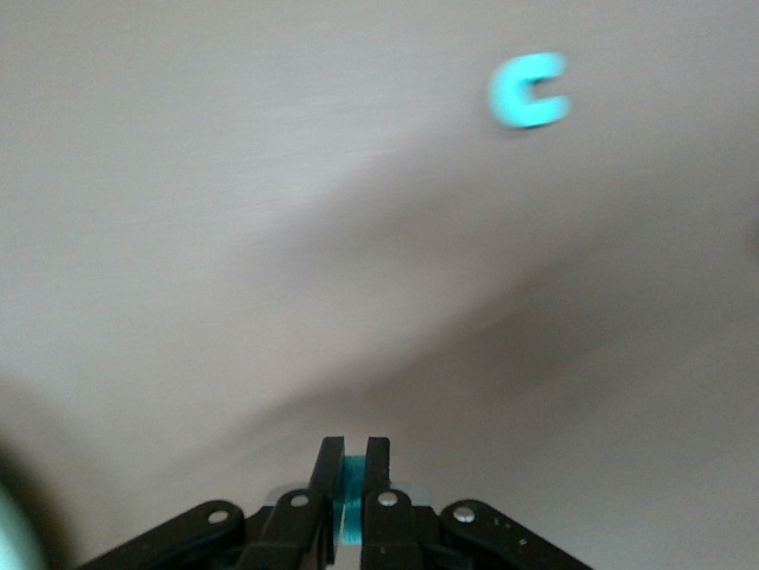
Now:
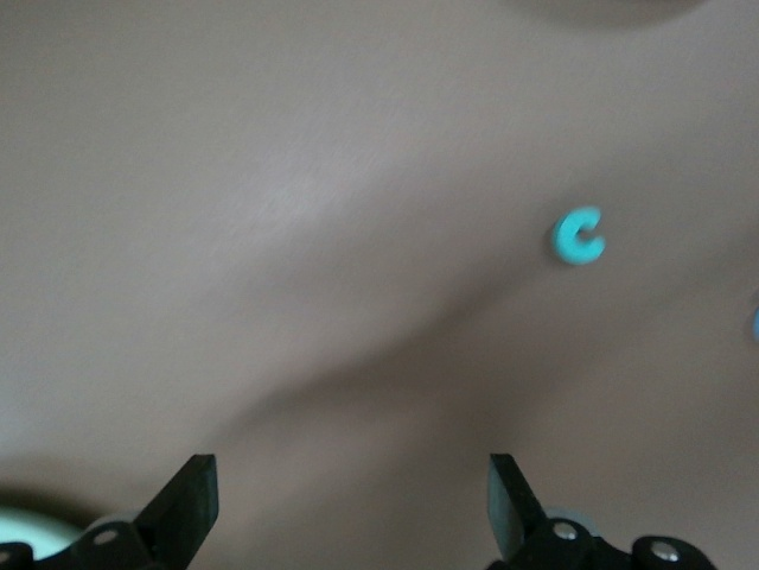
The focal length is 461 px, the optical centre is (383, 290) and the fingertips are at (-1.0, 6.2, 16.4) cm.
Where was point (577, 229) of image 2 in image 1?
[520, 77]
